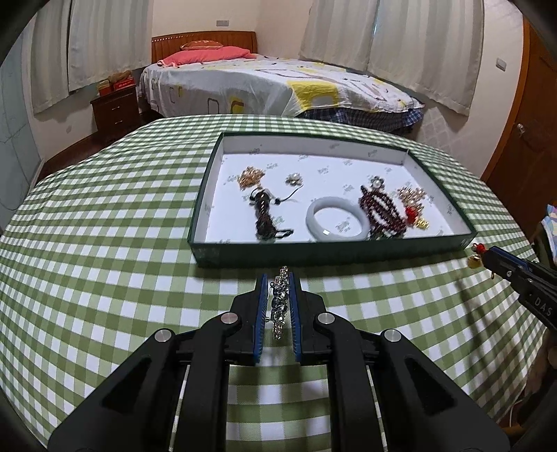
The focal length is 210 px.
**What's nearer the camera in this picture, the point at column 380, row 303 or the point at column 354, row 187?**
the point at column 380, row 303

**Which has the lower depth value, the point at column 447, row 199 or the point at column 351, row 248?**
the point at column 351, row 248

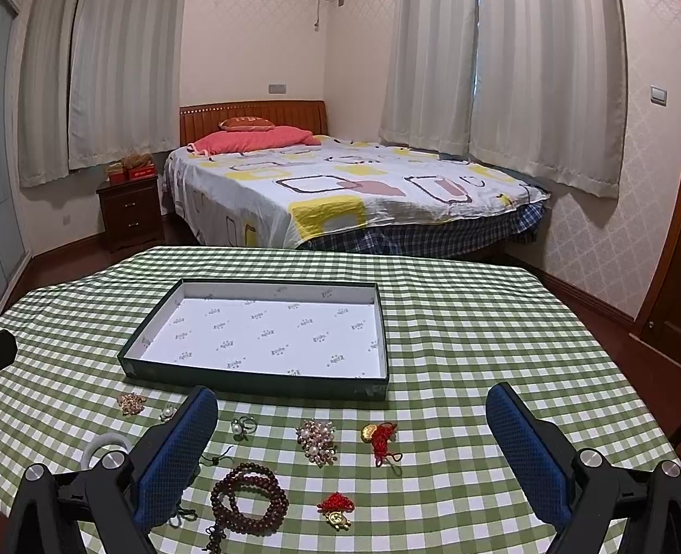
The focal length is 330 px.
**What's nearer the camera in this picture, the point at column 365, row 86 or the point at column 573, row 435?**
the point at column 573, row 435

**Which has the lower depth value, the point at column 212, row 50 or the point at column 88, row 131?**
the point at column 88, row 131

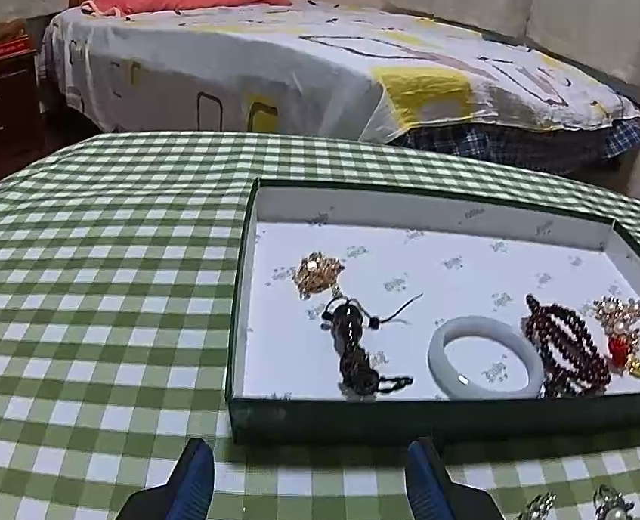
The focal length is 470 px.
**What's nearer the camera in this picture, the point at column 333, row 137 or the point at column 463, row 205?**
the point at column 463, row 205

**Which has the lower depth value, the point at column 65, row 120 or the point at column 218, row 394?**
the point at column 218, row 394

